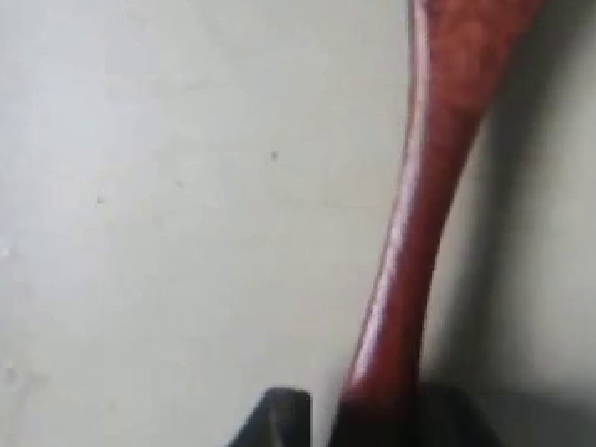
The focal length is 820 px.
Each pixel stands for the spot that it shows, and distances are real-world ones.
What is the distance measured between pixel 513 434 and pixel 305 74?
0.061 meters

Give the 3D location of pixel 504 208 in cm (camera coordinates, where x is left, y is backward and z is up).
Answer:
(-2.9, -11.4, 0.2)

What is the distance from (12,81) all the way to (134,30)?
0.075 feet

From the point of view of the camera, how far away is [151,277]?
134 millimetres

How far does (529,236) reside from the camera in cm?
11.4

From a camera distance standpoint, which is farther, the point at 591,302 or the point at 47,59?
the point at 47,59

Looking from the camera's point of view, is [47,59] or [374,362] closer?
[374,362]

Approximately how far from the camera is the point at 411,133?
0.102 metres

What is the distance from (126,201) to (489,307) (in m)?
0.059

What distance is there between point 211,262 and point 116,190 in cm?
1.9

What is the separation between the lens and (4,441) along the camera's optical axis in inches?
5.89

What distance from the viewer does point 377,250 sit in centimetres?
12.1

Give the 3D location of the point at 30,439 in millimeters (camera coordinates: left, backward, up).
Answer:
(46, -148, -37)

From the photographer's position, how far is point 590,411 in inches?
4.55

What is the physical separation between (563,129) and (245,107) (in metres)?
0.046

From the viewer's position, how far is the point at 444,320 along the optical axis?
0.394ft

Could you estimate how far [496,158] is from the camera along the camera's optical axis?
0.371 feet

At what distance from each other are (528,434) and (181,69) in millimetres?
75

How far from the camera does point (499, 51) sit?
0.317 ft

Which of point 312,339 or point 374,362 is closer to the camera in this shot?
point 374,362

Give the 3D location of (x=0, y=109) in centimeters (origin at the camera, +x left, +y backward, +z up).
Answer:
(4.7, -13.7, 1.8)
